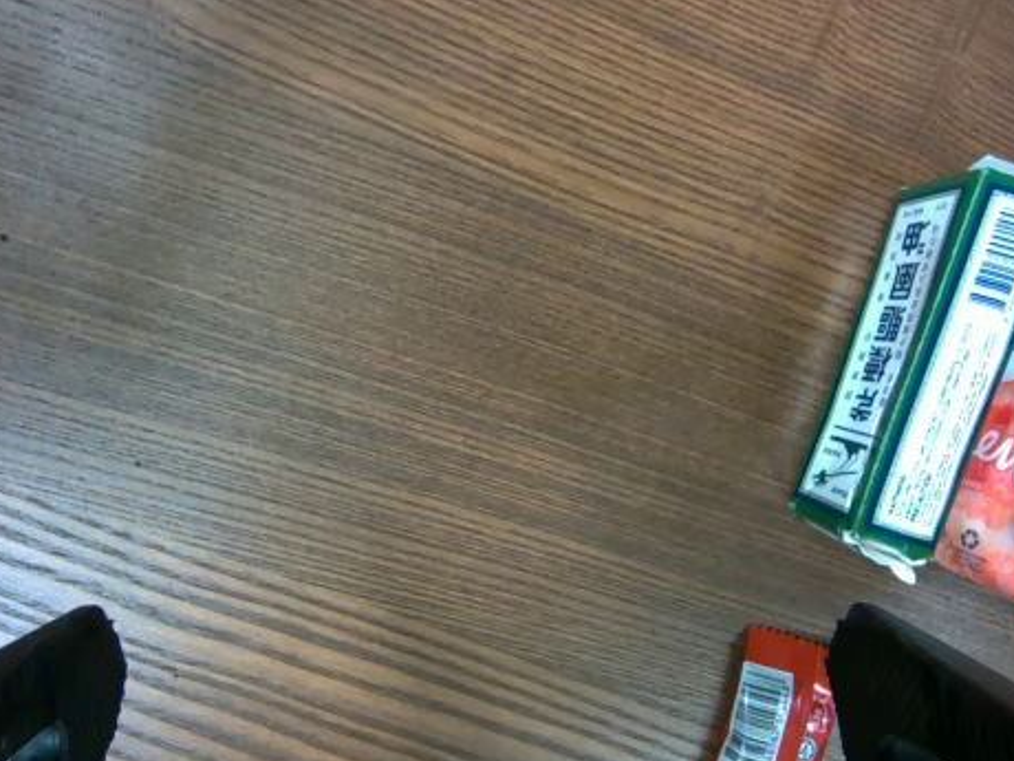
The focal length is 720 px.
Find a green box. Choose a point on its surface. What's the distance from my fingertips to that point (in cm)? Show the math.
Where the fingertips would meet: at (472, 645), depth ≈ 9.5 cm
Green box: at (975, 223), depth ≈ 16.7 cm
Ahead = object depth - fingertip depth = 16.7 - 9.5 = 7.2 cm
Right of the fingertips ≈ 11.8 cm
Down from the fingertips ≈ -7.3 cm
Straight-line distance = √(ahead² + right² + down²) = √(7.2² + 11.8² + (-7.3)²) = 15.6 cm
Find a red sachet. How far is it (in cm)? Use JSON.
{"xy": [783, 711], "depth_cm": 20.4}
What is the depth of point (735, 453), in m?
0.203
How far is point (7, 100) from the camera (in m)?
0.176
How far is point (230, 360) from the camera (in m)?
0.187
